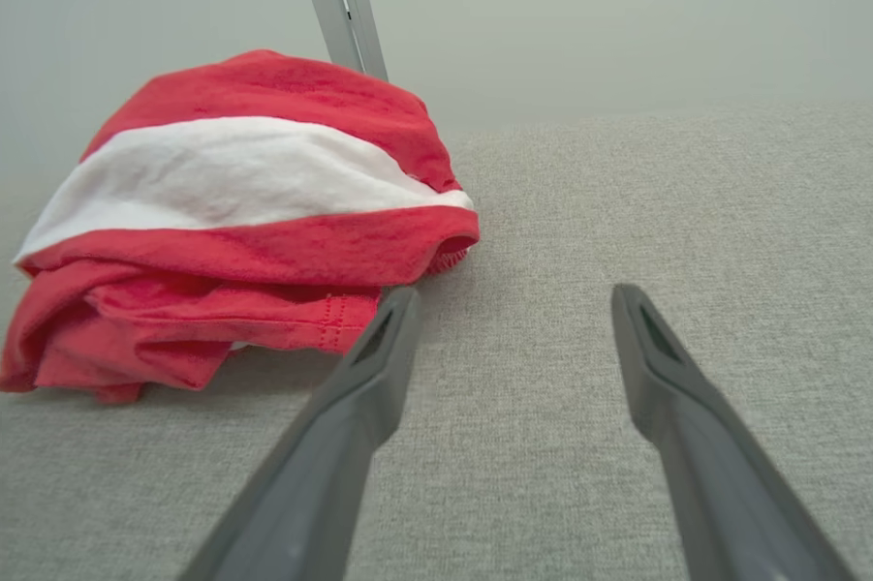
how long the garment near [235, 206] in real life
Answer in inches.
Roughly 7.0 in at its longest.
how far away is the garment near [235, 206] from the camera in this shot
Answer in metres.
Maybe 0.164 m.
